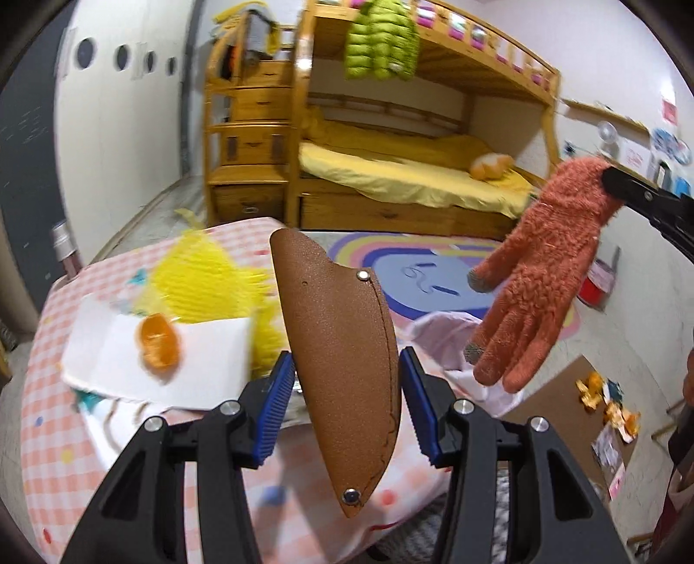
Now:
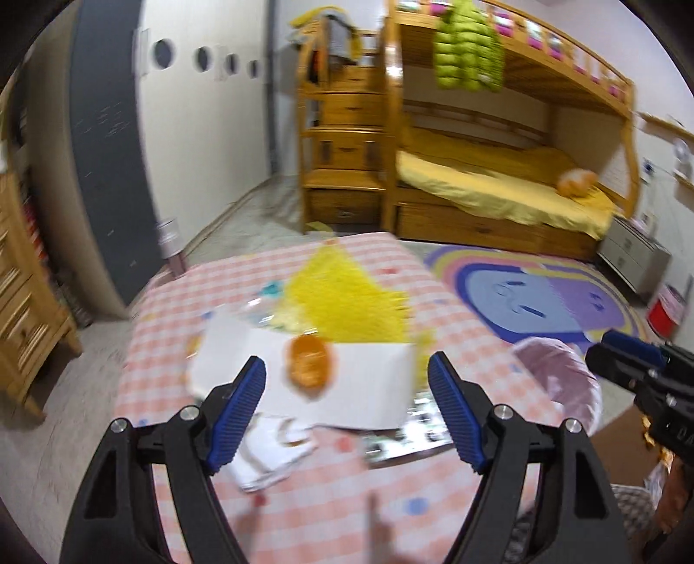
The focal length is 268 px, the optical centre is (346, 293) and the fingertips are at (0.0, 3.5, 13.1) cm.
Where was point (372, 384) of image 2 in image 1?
[215, 362]
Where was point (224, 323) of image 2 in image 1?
[91, 311]
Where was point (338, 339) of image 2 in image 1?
[190, 320]
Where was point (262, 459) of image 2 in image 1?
[121, 444]
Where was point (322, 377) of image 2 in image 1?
[169, 358]
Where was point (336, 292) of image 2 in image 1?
[195, 274]
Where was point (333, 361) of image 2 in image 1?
[180, 341]
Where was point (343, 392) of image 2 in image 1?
[191, 372]
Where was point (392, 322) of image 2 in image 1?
[245, 299]
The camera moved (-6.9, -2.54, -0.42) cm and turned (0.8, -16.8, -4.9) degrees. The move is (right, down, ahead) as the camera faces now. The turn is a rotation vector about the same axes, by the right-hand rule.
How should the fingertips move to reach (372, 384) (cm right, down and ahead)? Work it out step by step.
Match in image 1: (215, 362)
Lens distortion: too large to triangulate
Estimated depth ≈ 21.1 cm
Right of the camera ≈ 2.2 cm
Down from the camera ≈ 7.5 cm
Offset = (right, down, depth) − fingertips = (2.2, 7.5, 21.1) − (0.0, 3.5, 13.1) = (2.2, 4.0, 8.0) cm
Is that point where the fingertips would close? no
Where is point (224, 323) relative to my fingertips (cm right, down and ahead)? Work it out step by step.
Match in image 1: (91, 311)
Lens distortion: too large to triangulate
Estimated depth ≈ 22.6 cm
Right of the camera ≈ -11.1 cm
Down from the camera ≈ 2.7 cm
Offset = (right, down, depth) − fingertips = (-11.1, 2.7, 22.6) − (0.0, 3.5, 13.1) = (-11.1, -0.8, 9.5) cm
Is that point where the fingertips would close? no
